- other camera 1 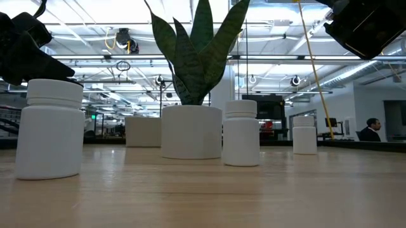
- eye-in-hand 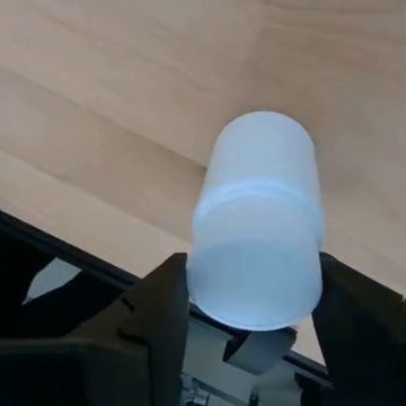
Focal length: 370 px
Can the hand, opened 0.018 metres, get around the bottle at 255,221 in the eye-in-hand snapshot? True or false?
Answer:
false
